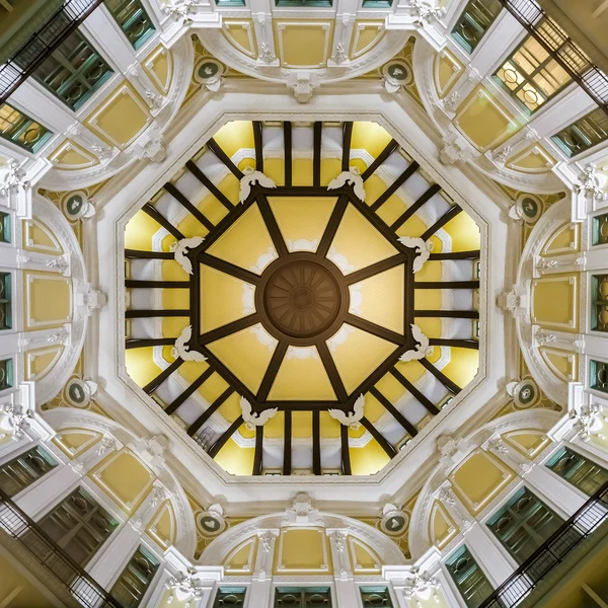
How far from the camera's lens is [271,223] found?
1956cm

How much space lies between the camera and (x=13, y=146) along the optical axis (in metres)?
11.7

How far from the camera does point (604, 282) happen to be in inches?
494

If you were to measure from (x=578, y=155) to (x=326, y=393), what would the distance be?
11.8 m

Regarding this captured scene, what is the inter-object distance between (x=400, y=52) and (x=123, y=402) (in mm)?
12272

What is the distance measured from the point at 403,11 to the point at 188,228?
981cm

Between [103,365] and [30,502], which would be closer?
[30,502]

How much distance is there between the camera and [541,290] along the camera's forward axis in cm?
1460

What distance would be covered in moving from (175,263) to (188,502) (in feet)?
25.9

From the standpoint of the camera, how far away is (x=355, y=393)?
2009 cm

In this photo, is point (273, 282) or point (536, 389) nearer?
point (536, 389)

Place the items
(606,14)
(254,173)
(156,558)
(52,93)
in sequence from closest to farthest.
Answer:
(606,14) < (52,93) < (156,558) < (254,173)

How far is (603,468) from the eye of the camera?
1220 cm

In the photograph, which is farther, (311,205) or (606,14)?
(311,205)

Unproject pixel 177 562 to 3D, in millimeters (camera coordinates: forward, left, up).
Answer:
(14516, 3359, -6894)

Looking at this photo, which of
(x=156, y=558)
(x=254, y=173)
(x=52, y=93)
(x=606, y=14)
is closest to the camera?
(x=606, y=14)

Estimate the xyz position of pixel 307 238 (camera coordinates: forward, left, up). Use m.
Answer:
(20.14, -0.13, 2.41)

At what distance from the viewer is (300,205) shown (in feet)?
63.9

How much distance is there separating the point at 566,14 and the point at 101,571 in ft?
48.1

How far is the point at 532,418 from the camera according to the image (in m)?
15.2

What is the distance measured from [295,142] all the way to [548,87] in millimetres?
8018

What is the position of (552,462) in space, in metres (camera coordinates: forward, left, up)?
(13.60, -6.21, -3.96)

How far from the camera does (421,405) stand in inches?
738
